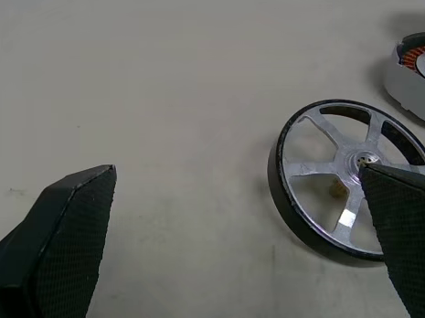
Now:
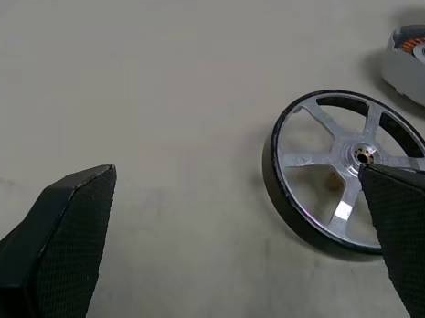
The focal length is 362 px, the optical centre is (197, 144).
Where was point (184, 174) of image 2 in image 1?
[191, 182]
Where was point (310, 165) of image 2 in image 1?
[314, 174]
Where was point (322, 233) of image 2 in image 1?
[326, 240]
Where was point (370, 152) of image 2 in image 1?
[373, 160]
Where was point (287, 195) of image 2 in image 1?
[292, 203]
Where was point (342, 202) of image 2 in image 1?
[346, 210]
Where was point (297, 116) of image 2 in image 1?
[301, 126]
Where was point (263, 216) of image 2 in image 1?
[269, 223]
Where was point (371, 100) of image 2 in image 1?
[373, 109]
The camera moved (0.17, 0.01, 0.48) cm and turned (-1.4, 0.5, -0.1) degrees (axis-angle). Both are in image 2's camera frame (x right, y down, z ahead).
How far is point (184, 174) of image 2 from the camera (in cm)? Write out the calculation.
In image 1: (191, 182)
Lens distortion: small
With the camera's turn undone = (191, 182) rotated by (1.4, -0.5, 0.1) degrees = (188, 173)
Shift in x = 188 - 184 = 4 px, too small to triangulate
Depth by eye ≈ 17.3 cm
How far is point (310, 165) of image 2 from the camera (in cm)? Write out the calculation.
In image 1: (314, 174)
Lens distortion: small
With the camera's turn undone = (314, 174) rotated by (1.4, -0.5, 0.1) degrees = (310, 165)
Shift in x = 310 - 310 = 0 px, too small to triangulate
Depth by eye ≈ 15.4 cm
